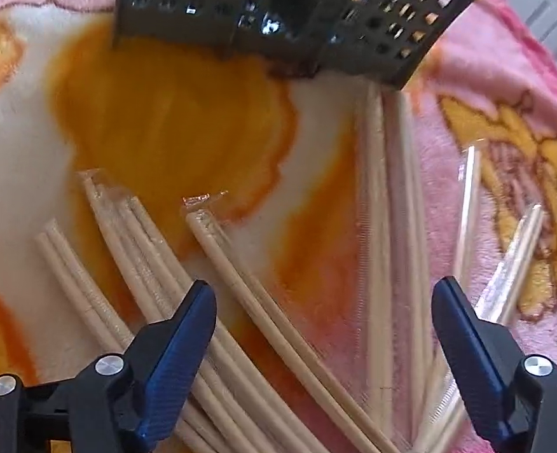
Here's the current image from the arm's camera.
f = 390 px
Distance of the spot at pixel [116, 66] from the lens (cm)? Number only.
16.3
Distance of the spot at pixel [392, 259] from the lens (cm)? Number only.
16.7
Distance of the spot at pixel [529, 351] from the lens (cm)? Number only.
17.1
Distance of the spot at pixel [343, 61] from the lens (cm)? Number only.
20.6
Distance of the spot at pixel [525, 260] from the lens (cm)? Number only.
19.4
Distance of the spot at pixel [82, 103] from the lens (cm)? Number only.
14.9
